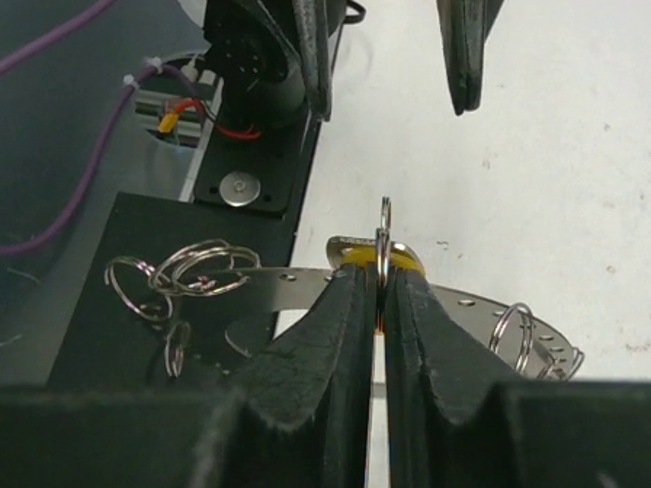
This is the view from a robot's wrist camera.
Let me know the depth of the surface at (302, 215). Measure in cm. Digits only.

48.2

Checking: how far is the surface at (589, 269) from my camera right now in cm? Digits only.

46.5

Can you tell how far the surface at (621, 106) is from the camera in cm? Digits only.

53.5

